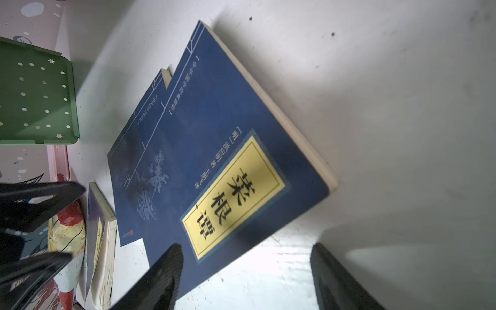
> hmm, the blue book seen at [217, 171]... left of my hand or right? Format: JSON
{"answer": "left"}
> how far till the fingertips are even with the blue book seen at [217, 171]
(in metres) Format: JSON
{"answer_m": 0.032}
